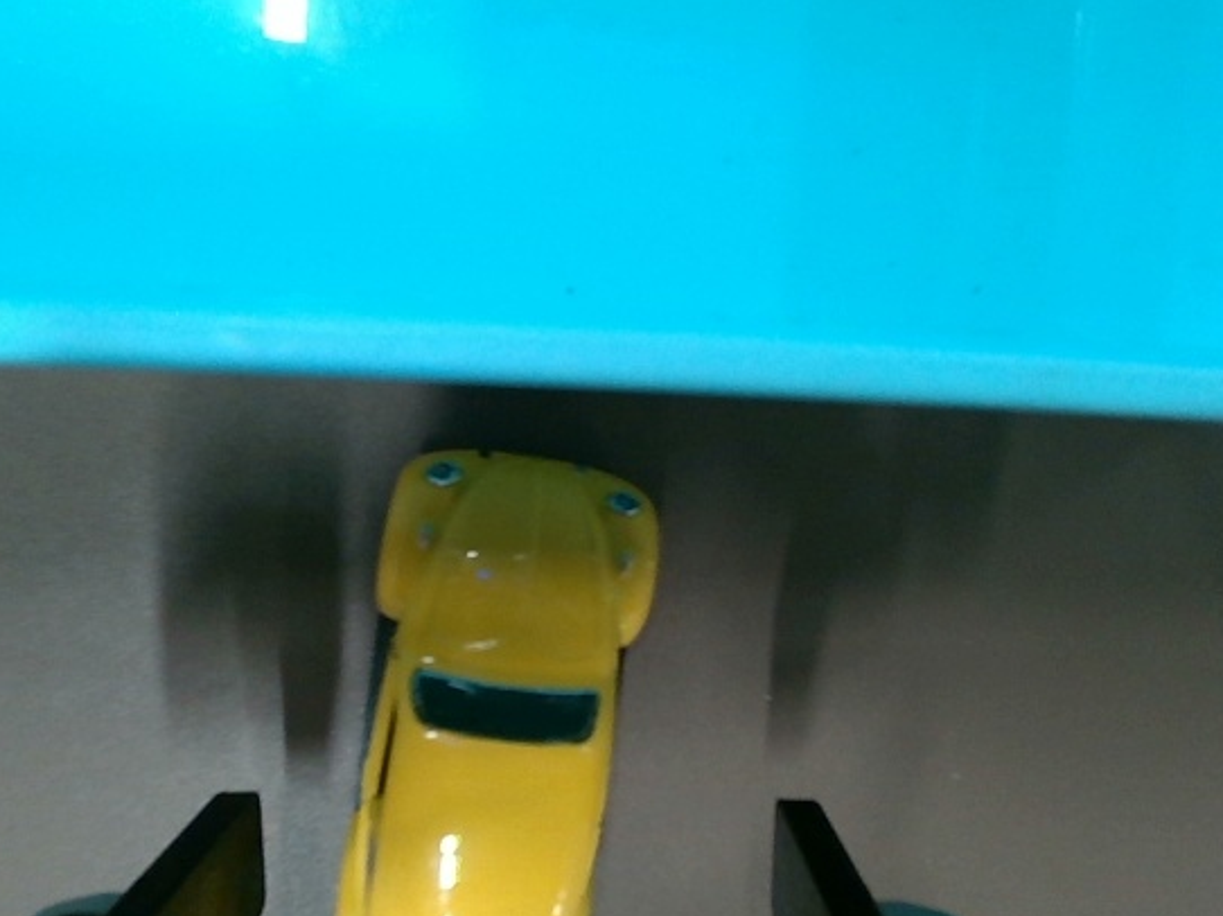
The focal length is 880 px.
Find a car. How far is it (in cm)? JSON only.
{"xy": [493, 734], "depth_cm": 13.4}
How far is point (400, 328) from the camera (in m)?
0.16
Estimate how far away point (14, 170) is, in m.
0.15
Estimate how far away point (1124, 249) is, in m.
0.17
